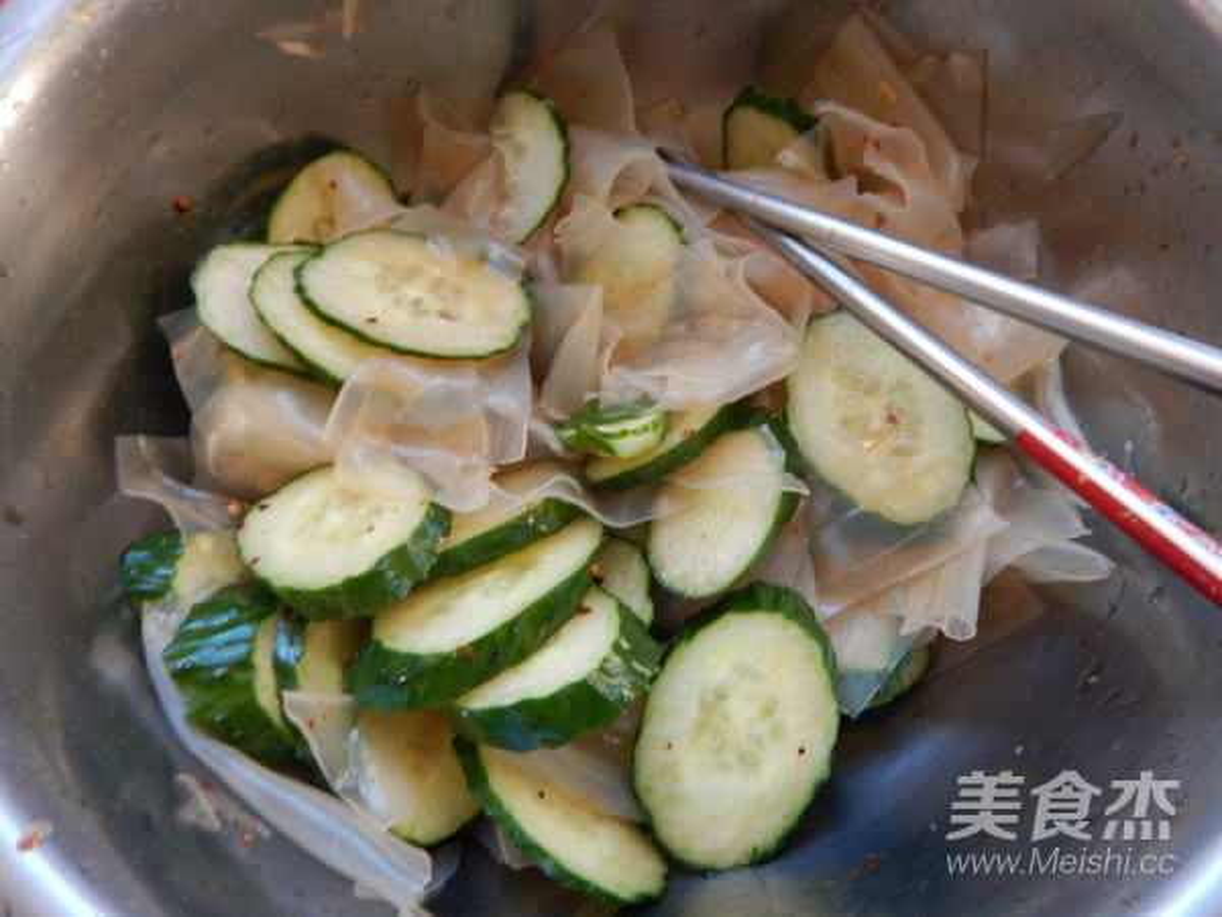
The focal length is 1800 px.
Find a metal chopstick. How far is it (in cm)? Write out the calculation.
Position in the image: (1023, 424)
Edges: (742, 217), (1218, 579)
Apparent span = sqrt((1218 - 742)**2 + (579 - 217)**2) = 598 px
Actual span ~ 10.2 cm
Distance from the camera = focal length * actual span / apparent span = 1800 * 10.2 / 598 = 30.7 cm
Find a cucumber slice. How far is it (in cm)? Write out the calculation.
Position in the image: (738, 728)
Edges: (697, 869), (779, 587)
Apparent span = sqrt((779 - 697)**2 + (869 - 587)**2) = 294 px
Actual span ~ 5.5 cm
Distance from the camera = focal length * actual span / apparent span = 1800 * 5.5 / 294 = 33.7 cm
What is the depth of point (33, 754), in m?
0.311
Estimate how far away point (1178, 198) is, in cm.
36.1
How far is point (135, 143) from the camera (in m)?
0.339
